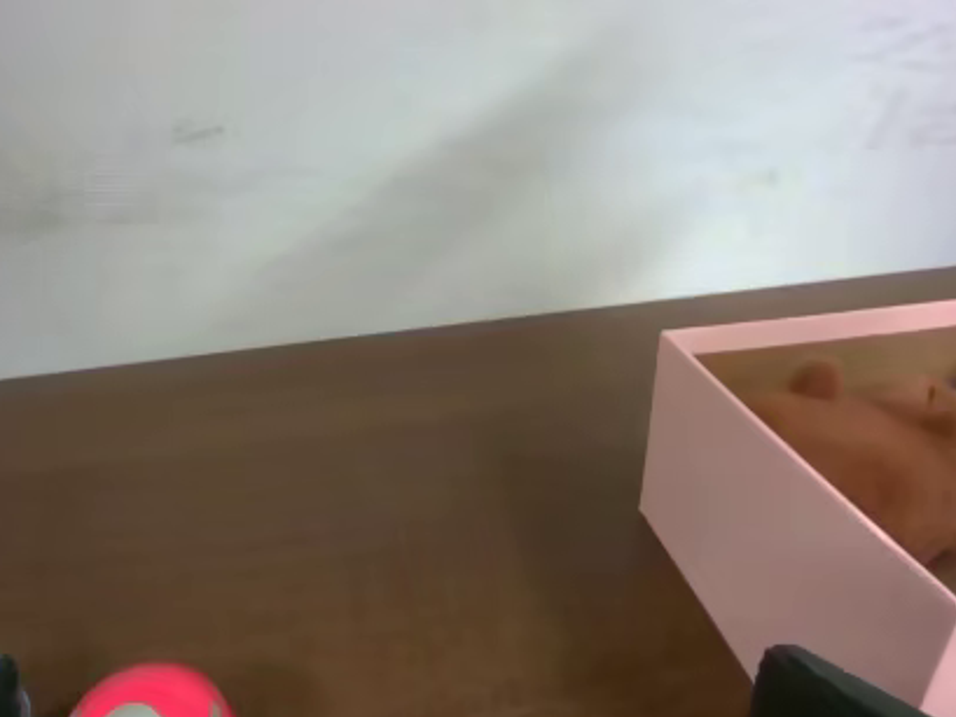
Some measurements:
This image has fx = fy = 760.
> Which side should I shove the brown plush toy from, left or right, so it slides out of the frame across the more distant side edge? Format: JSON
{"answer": "right"}
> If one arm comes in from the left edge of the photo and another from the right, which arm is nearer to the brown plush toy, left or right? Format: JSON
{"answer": "right"}
